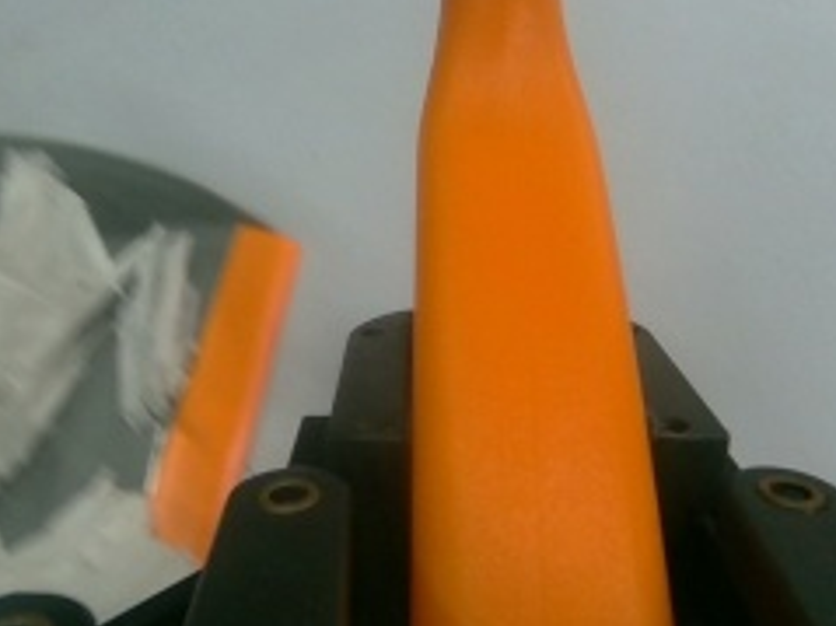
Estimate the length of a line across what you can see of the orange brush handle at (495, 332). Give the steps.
Physical span ≈ 2.3 cm
Opposite edges: (418, 332), (627, 332)
Apparent span = 627 - 418 = 209 px
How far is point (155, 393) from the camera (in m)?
0.18
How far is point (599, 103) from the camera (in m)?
0.23
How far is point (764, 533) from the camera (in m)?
0.07
